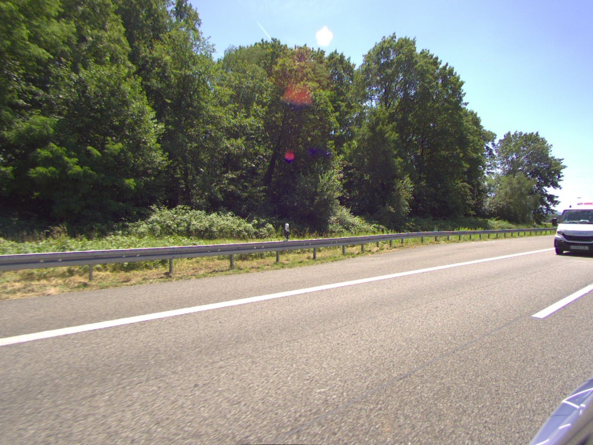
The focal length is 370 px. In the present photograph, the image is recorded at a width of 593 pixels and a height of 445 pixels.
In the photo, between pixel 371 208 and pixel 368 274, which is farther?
pixel 371 208

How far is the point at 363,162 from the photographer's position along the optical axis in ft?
153

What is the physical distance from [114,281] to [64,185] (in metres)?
17.2

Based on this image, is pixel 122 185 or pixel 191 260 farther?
pixel 122 185

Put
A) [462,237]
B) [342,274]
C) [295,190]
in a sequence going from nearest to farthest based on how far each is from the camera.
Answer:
[342,274] < [462,237] < [295,190]

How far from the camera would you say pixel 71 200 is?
21.1 metres

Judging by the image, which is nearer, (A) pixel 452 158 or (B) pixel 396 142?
(B) pixel 396 142

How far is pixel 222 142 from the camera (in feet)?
111

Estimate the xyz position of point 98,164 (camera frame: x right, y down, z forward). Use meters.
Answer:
(-12.73, -3.60, 23.03)

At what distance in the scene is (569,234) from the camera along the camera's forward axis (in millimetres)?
17018

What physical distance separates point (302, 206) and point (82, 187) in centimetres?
1650

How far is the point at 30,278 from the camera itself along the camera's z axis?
876cm

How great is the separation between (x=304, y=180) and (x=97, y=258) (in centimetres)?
2430

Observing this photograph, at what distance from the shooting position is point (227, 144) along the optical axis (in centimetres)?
3380

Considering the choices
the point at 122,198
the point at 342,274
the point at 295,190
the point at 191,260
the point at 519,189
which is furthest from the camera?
the point at 519,189

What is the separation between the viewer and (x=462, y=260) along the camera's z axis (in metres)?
13.5

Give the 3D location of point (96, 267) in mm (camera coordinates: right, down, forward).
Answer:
(-5593, 1218, 10066)

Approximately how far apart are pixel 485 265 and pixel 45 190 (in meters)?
23.1

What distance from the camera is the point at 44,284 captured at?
723 centimetres

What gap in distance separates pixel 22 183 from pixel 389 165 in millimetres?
36282

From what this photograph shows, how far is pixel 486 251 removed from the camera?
679 inches

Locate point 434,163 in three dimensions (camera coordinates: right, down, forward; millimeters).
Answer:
(21968, -9027, 59522)

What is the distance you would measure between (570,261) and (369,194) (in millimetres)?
38514
